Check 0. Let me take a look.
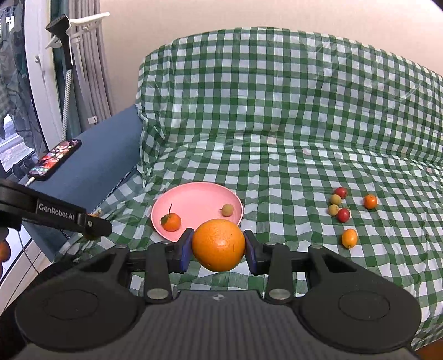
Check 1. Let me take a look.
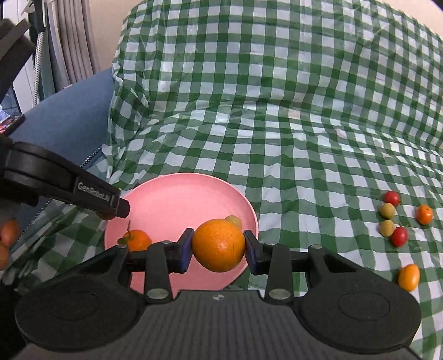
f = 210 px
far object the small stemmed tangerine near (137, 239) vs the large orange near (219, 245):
The small stemmed tangerine.
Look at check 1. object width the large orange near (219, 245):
1.3 inches.
